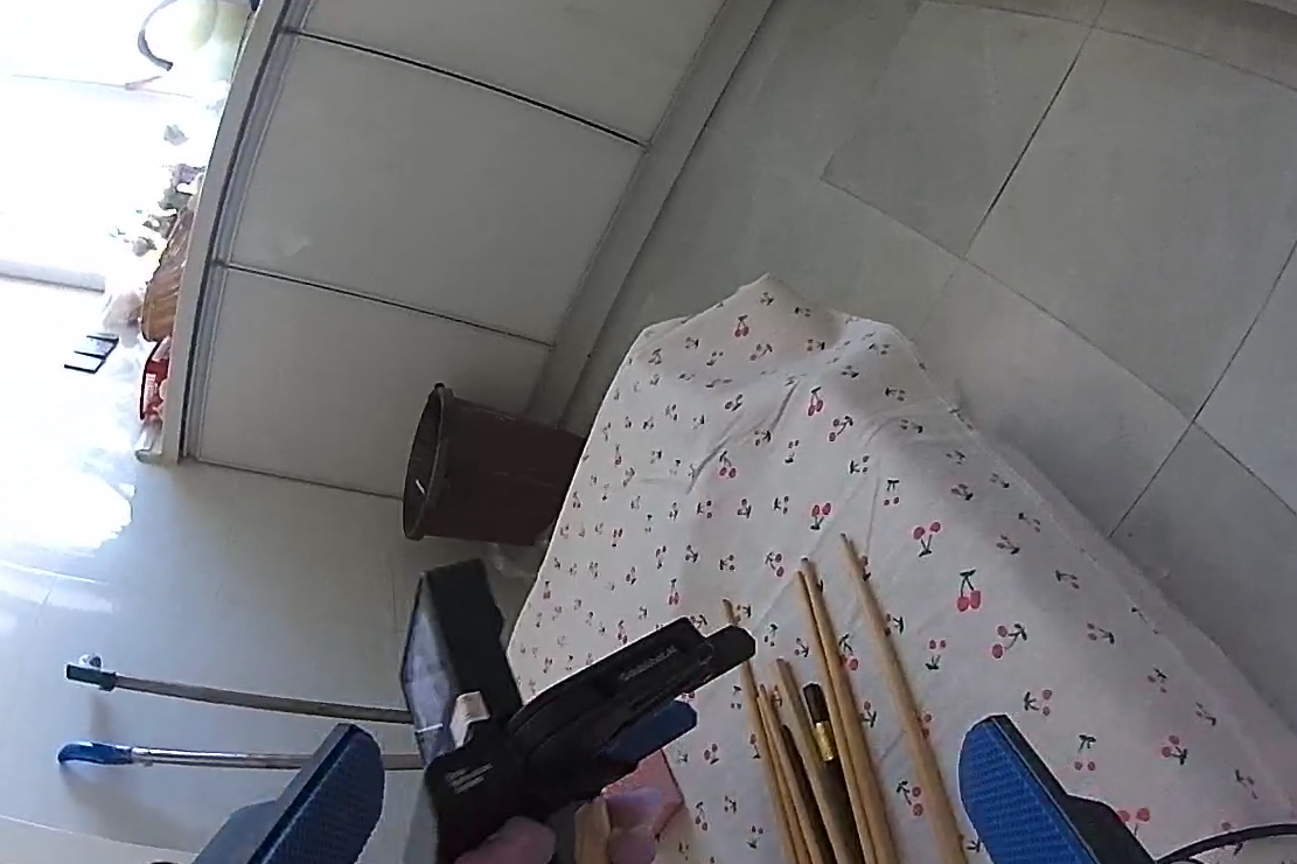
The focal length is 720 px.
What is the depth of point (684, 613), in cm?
44.7
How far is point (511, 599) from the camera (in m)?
1.289
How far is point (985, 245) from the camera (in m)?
0.598
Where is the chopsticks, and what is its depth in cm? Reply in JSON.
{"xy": [858, 788], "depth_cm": 30.6}
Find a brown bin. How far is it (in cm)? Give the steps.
Position in the image: (476, 485)
Edges: (461, 540), (508, 413)
Size in pixels = √((508 - 461)² + (540 - 413)²) = 135 px
Actual size ≈ 22.0 cm
Depth = focal length × actual size / size in pixels = 720 × 22.0 / 135 = 117.3 cm
